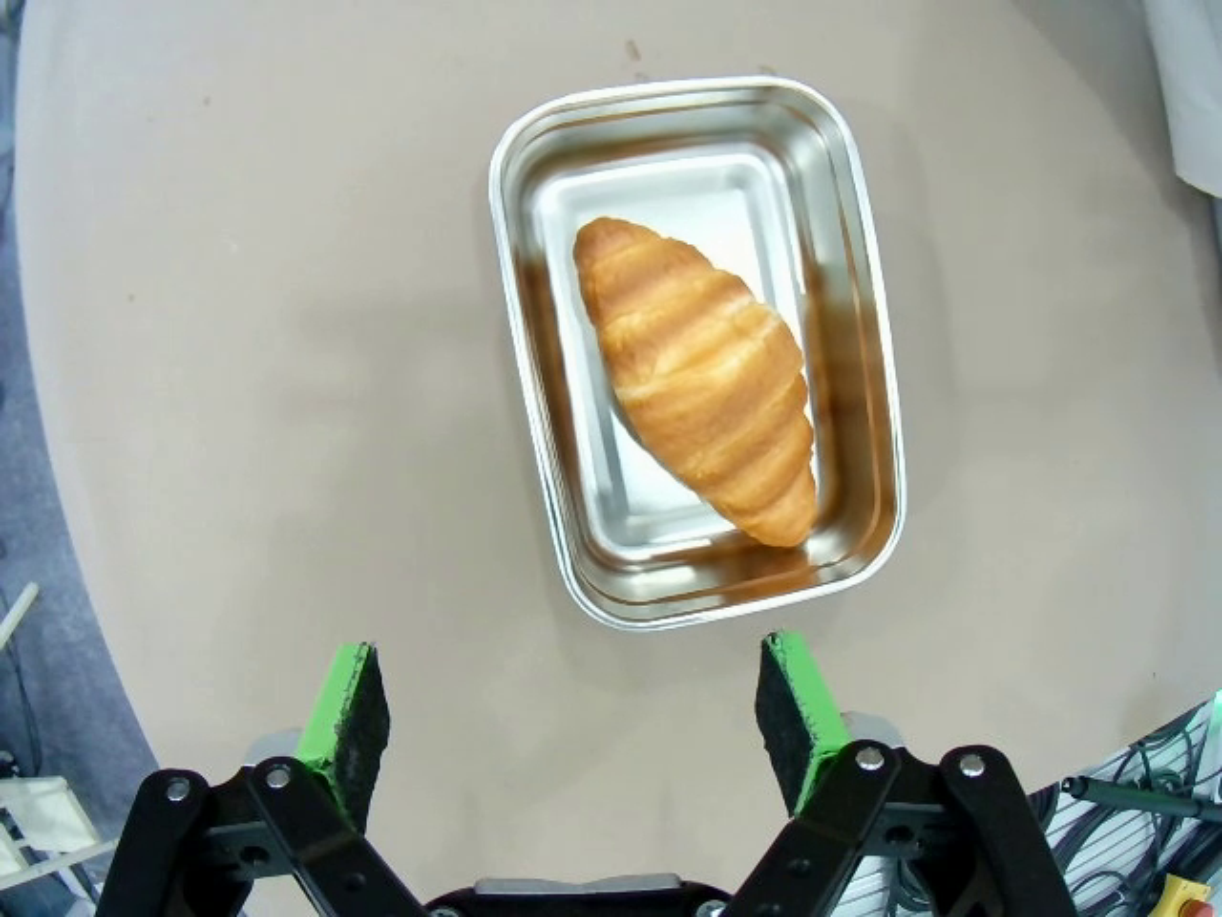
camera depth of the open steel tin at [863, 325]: 252 mm
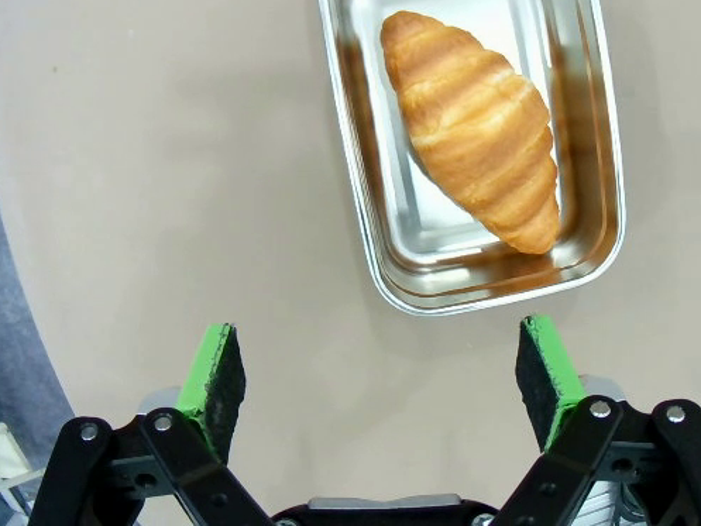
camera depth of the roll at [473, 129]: 249 mm
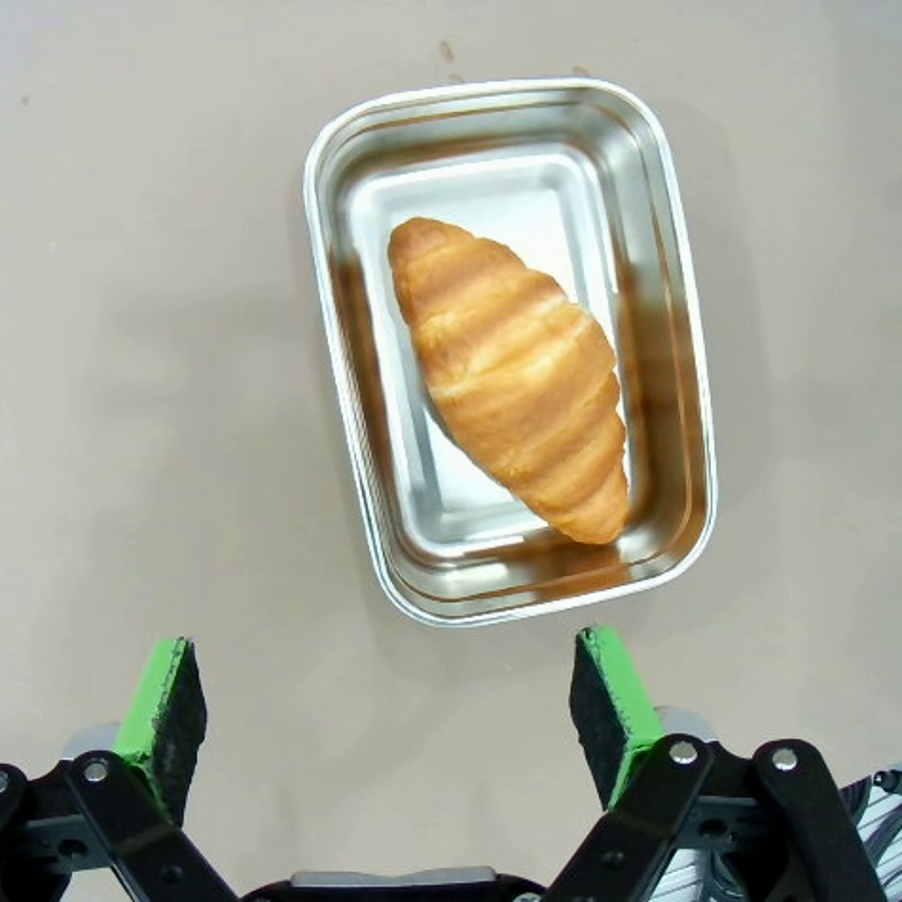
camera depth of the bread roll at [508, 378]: 250 mm
